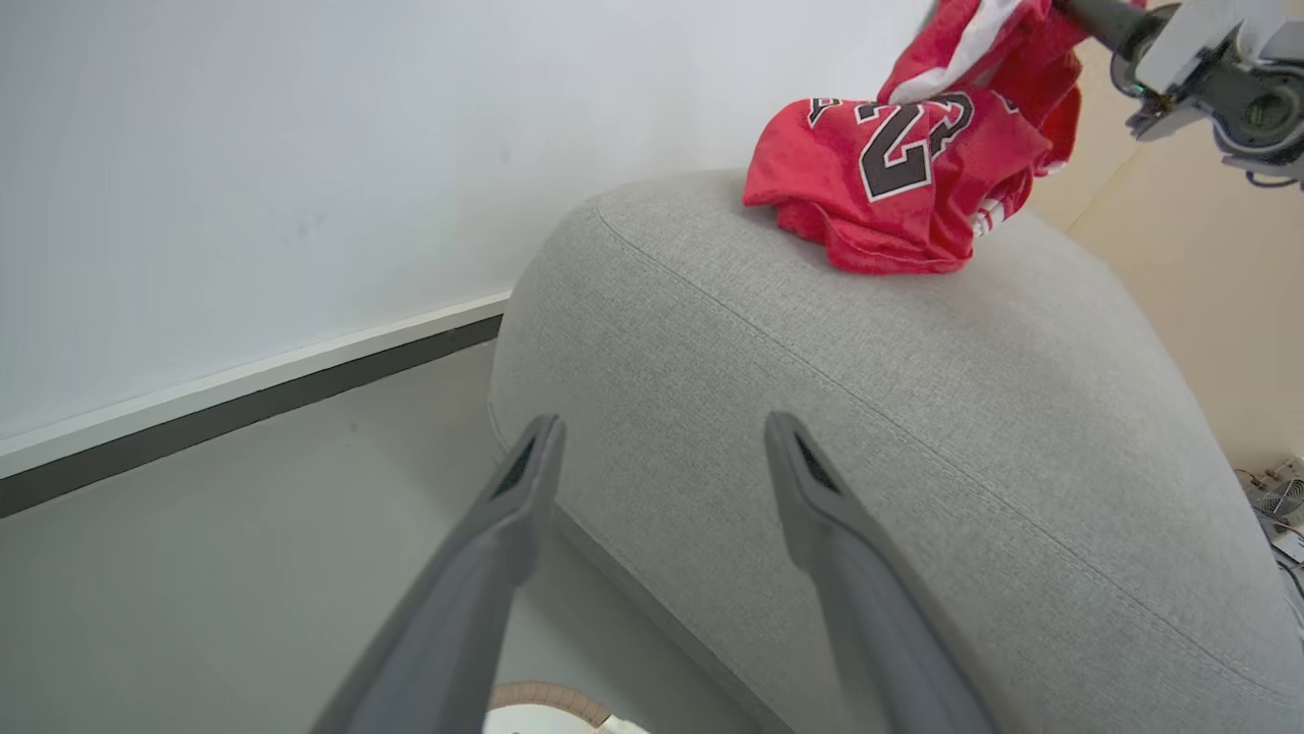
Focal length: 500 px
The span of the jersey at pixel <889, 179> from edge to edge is 110 millimetres.
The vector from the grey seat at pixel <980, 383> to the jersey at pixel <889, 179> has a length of 146 millimetres.
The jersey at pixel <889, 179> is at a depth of 329 millimetres.
